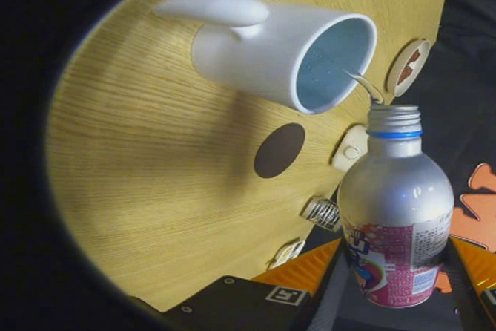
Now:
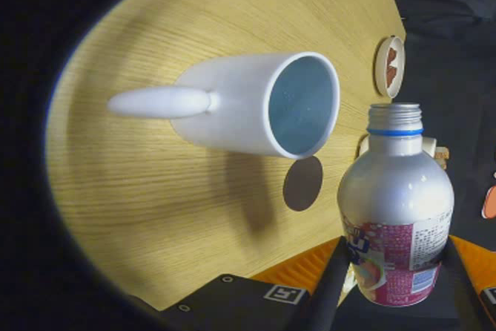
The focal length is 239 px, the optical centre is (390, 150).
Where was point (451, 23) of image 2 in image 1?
[478, 44]
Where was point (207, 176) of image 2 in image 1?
[193, 110]
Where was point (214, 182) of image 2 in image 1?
[197, 119]
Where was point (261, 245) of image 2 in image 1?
[216, 201]
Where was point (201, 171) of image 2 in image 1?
[190, 102]
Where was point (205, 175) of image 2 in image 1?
[192, 108]
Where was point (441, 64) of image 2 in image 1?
[452, 78]
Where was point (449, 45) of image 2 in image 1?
[467, 64]
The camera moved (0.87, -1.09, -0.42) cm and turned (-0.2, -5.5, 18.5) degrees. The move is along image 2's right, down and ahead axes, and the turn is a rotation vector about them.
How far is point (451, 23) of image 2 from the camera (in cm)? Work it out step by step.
In image 1: (478, 44)
Lens distortion: too large to triangulate
Estimated depth ≈ 64.5 cm
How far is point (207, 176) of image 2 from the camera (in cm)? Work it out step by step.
In image 1: (193, 110)
Lens distortion: too large to triangulate
Estimated depth ≈ 14.4 cm
